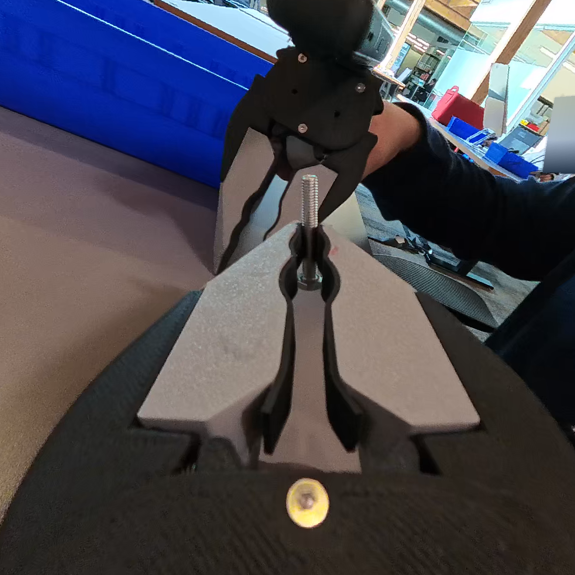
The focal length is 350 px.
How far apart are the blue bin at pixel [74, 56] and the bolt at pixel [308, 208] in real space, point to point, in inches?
10.7in

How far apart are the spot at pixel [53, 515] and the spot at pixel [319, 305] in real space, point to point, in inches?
9.0in

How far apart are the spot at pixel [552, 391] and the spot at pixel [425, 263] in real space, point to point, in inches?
86.6in

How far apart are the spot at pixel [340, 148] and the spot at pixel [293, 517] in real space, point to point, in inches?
8.0in

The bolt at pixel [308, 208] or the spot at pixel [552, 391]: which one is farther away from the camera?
The spot at pixel [552, 391]

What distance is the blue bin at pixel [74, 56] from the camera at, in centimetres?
27.3cm

